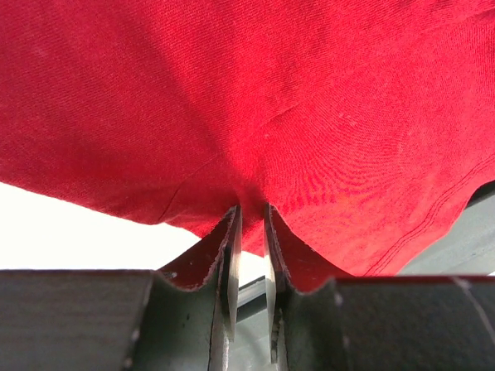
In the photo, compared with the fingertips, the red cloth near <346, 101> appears higher.
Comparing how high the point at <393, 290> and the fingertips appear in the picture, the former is lower.
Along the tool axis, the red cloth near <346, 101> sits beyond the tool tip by 2.6 cm.
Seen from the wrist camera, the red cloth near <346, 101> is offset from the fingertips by 3.9 cm to the right.
